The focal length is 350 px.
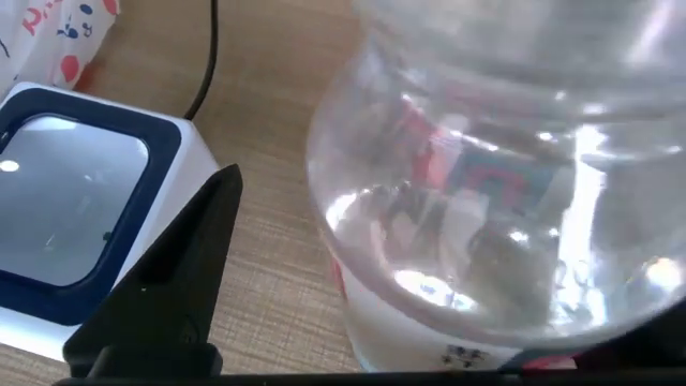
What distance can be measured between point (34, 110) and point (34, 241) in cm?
5.9

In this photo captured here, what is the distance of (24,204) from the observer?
0.455 ft

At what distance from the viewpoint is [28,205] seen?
139 millimetres

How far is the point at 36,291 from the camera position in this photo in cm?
12.6

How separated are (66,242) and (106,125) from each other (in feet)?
0.166

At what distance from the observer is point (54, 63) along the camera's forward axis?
0.204 m

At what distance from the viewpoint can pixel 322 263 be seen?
0.195 meters

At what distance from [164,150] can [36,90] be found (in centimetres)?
6.7

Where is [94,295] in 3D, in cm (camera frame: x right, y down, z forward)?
(-9.0, 3.9, 12.6)

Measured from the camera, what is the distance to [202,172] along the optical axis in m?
0.160

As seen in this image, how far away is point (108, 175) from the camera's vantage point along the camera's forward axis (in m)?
0.146

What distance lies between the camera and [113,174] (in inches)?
5.75

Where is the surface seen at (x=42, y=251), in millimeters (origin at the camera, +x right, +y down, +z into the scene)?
(-115, 24, 133)

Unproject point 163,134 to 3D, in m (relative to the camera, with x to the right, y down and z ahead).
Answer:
(-0.075, -0.023, 0.147)

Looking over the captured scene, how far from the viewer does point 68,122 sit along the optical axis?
15.0 centimetres
